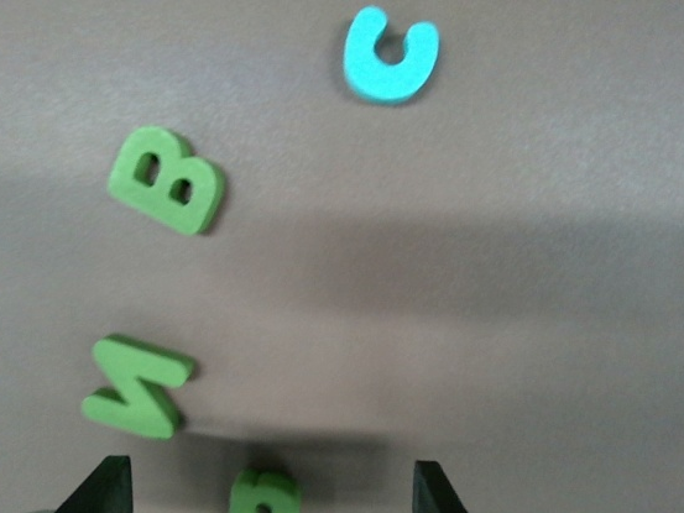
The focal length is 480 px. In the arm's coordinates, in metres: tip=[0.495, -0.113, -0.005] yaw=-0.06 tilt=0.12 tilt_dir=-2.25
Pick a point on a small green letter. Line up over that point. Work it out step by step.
Small green letter: pixel (285, 509)
Going straight down, the gripper lands at: (273, 483)
Gap right in the picture ≈ 0.004 m
Gap up in the picture ≈ -0.008 m
Picture right, in the arm's axes = (cos(yaw), sin(yaw)) = (cos(-0.06), sin(-0.06)) = (0.998, -0.060)
Picture up, in the arm's axes = (-sin(yaw), cos(yaw)) = (0.060, 0.998)
Move = gap right · picture right + gap up · picture up = 0.004 · (0.998, -0.060) + (-0.008) · (0.060, 0.998) = (0.004, -0.008) m
Target = tip + move = (0.495, -0.113) + (0.004, -0.008) = (0.499, -0.121) m
Distance to move = √(0.004² + (-0.008)²) = 0.009 m
Lined up before moving (within 0.02 m)? 0.009 < 0.02, so yes
